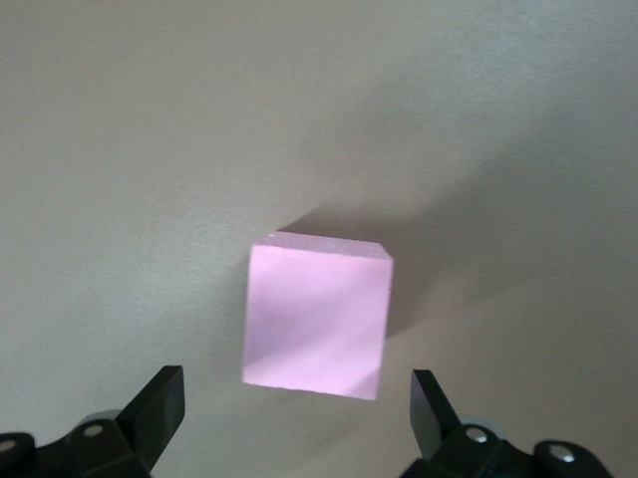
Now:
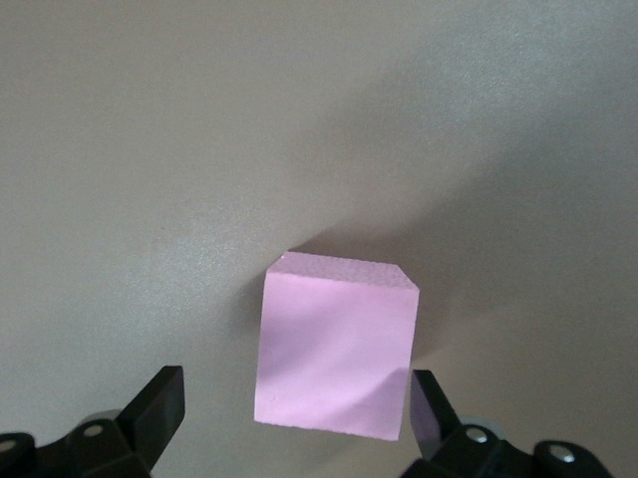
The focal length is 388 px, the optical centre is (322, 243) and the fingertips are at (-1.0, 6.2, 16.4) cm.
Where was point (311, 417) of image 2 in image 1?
[295, 379]
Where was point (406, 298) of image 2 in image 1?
[380, 267]
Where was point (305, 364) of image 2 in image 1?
[289, 330]
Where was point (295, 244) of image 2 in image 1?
[284, 224]
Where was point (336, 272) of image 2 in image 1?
[318, 246]
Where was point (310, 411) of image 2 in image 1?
[294, 373]
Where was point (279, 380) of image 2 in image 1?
[266, 345]
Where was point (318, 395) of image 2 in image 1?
[301, 359]
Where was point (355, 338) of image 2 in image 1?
[334, 305]
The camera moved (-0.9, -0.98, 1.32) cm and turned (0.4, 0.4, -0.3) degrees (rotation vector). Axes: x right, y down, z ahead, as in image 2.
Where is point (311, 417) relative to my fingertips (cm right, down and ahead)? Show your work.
Match in image 1: (295, 379)
Lens distortion: small
Corrected for the turn = (295, 379) rotated by (-0.4, -0.4, 0.3) degrees = (291, 382)
Shift in y = 382 - 417 = -35 px
Pixels from centre = 382 - 243 = 139 px
Depth = (focal length * move down - pixels from centre * move ahead) / shift = (388 * (-0.98) - 139 * 1.32) / (-35) = (-380.24 - 183.48) / (-35) = -563.72 / (-35) = 16.1 cm
Right of the camera = (x - centre x) * depth / focal length = (311 - 322) * 16.1 / 388 = -0.5 cm
Down from the camera = (y - centre y) * depth / focal length = (417 - 243) * 16.1 / 388 = 7.2 cm
Offset = (right, down, depth) - fingertips = (-0.5, 7.2, 16.1) - (-1.0, 6.2, 16.4) = (0.5, 1.0, -0.3) cm
Between the fingers? maybe
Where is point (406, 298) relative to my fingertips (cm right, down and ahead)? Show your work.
Match in image 1: (380, 267)
Lens distortion: small
Corrected for the turn = (380, 267) rotated by (-0.4, -0.4, 0.3) degrees = (377, 270)
Shift in x = 377 - 406 = -29 px
Pixels from centre = 377 - 322 = 55 px
Depth = (focal length * move right - pixels from centre * move ahead) / shift = (388 * (-0.9) - 55 * 1.32) / (-29) = (-349.2 - 72.6) / (-29) = -421.8 / (-29) = 14.5 cm
Right of the camera = (x - centre x) * depth / focal length = (406 - 322) * 14.5 / 388 = 3.1 cm
Down from the camera = (y - centre y) * depth / focal length = (298 - 243) * 14.5 / 388 = 2.1 cm
Offset = (right, down, depth) - fingertips = (3.1, 2.1, 14.5) - (-1.0, 6.2, 16.4) = (4.1, -4.1, -1.9) cm
Between the fingers? no
